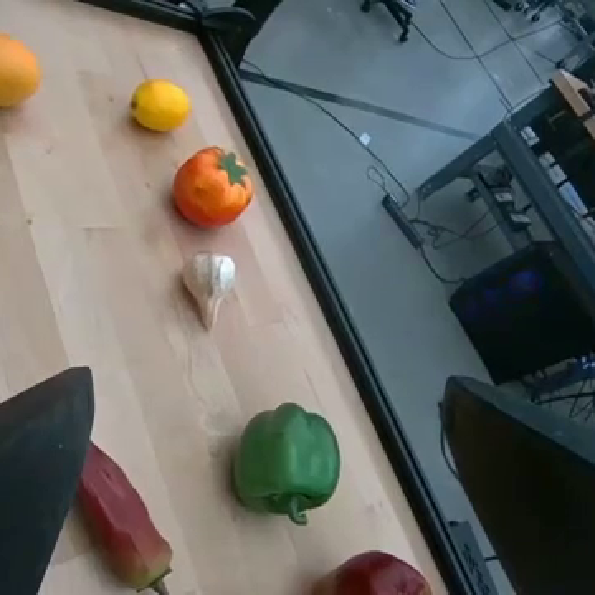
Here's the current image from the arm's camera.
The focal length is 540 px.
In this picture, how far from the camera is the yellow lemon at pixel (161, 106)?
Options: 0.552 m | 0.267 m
0.552 m

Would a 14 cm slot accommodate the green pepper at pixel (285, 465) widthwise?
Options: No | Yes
Yes

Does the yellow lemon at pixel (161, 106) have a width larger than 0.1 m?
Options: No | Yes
No

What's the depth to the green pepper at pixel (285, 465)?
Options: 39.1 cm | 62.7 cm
39.1 cm

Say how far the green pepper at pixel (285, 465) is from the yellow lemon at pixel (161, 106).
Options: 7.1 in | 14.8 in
14.8 in

